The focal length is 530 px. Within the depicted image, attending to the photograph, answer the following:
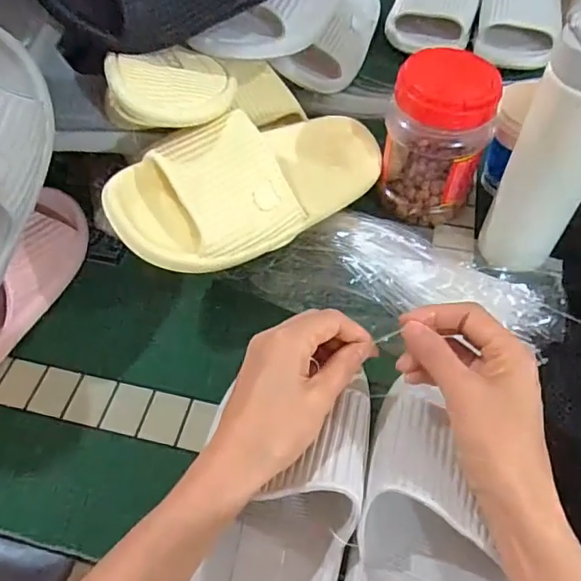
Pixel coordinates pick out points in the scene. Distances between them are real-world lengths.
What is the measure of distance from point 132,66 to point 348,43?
0.32 meters

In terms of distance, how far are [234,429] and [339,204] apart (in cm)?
27.5

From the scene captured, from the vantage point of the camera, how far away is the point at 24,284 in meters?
0.44

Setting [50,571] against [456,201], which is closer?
[50,571]

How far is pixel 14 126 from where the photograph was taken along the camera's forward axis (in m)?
0.38

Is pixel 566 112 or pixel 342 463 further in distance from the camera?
pixel 566 112

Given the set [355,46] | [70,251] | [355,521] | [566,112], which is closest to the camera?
[355,521]

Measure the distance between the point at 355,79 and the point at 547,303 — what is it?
422 millimetres

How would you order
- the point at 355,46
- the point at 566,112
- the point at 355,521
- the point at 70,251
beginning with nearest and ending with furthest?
the point at 355,521 → the point at 566,112 → the point at 70,251 → the point at 355,46

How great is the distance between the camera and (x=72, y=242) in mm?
485

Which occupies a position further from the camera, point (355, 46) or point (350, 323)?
point (355, 46)

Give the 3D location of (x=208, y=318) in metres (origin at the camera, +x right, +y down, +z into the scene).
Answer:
(-0.071, 0.024, 0.456)

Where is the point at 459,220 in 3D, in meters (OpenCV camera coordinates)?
(0.172, -0.071, 0.539)

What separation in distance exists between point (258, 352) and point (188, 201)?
143mm

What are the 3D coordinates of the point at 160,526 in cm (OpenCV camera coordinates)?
(-6.9, 12.6, 28.2)

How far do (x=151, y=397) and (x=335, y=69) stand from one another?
440 mm

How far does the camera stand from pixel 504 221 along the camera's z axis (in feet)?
1.48

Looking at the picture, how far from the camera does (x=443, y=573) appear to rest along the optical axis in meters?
0.33

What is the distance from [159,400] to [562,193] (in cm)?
35.2

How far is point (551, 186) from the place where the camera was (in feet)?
1.31

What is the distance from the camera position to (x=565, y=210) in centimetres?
42.5

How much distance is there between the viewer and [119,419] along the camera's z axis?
1.341ft

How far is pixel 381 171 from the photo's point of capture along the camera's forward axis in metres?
0.52
